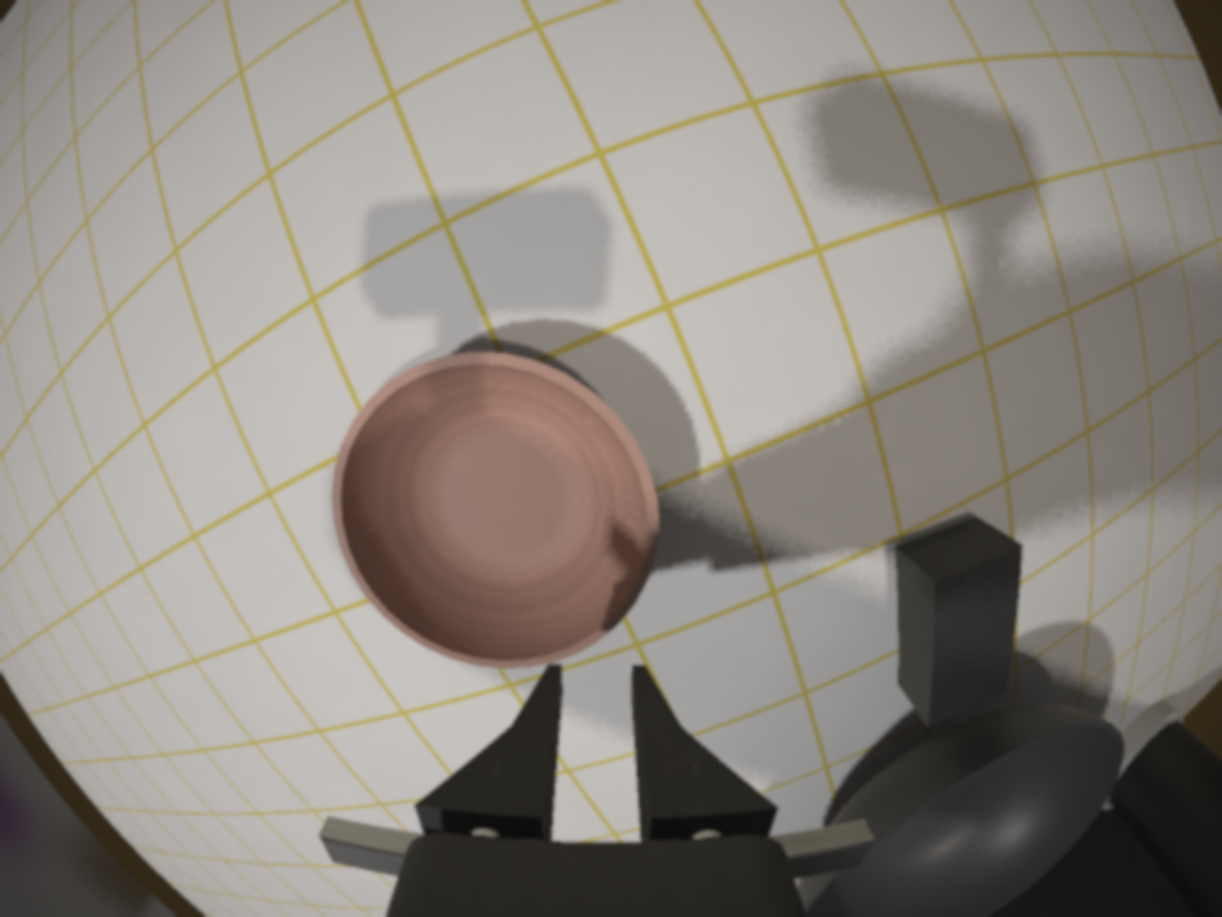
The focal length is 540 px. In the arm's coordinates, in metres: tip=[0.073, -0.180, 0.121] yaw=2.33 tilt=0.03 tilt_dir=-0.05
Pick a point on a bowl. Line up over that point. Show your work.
Bowl: at (495, 511)
Spot straight below the gripper: (599, 631)
Gap right in the picture: about -0.033 m
Gap up in the picture: about 0.027 m
Picture right, in the arm's axes = (cos(yaw), sin(yaw)) = (cos(2.33), sin(2.33)) = (-0.688, 0.725)
Picture up, in the arm's axes = (-sin(yaw), cos(yaw)) = (-0.725, -0.688)
Move = gap right * picture right + gap up * picture up = -0.033 * (-0.688, 0.725) + 0.027 * (-0.725, -0.688) = (0.003, -0.043) m
New position = tip + move = (0.073, -0.180) + (0.003, -0.043) = (0.076, -0.223) m
Distance to move = sqrt(0.003^2 + (-0.043)^2) = 0.043 m
Already lined up (within 0.02 m)? 0.043 >= 0.02, so no
